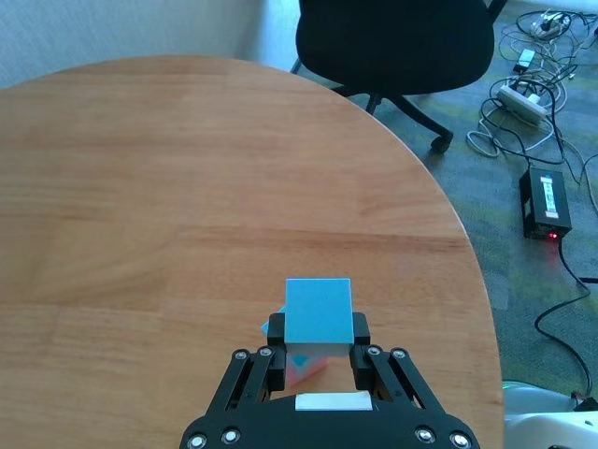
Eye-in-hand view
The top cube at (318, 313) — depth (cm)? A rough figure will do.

Approx. 16 cm

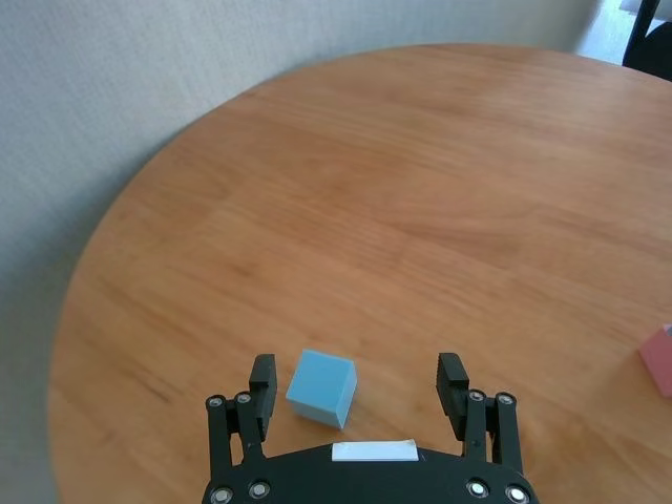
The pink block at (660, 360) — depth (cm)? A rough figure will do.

Approx. 23 cm

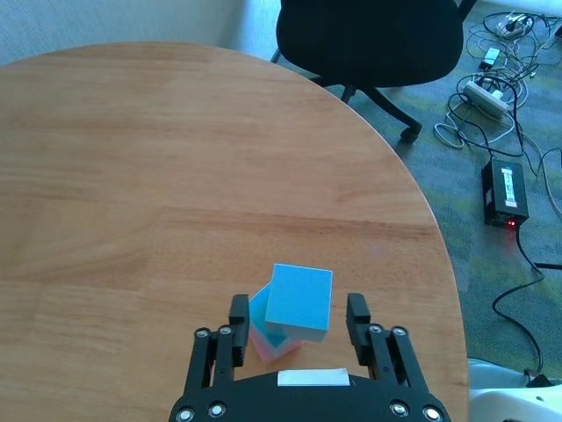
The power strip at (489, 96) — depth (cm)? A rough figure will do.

Approx. 137 cm

